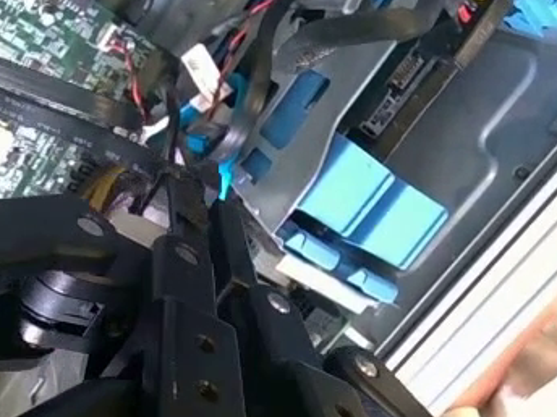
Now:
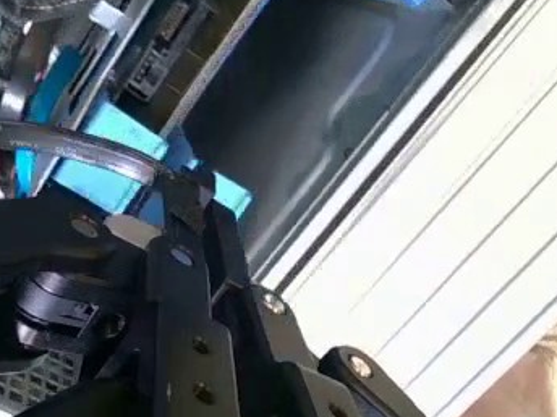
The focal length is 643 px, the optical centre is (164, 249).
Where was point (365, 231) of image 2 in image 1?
hidden
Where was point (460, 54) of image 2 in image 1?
out of view
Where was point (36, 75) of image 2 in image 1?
[253, 112]
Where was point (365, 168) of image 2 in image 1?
[549, 187]
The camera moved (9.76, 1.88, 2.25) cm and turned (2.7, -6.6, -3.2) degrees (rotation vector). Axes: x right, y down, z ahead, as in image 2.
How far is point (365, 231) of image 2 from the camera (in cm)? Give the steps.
Same point in image 1: hidden, so can't triangulate
Depth ≈ 37.6 cm
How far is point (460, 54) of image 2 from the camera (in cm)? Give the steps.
Same point in image 1: out of view, so can't triangulate
Depth ≈ 16.1 cm
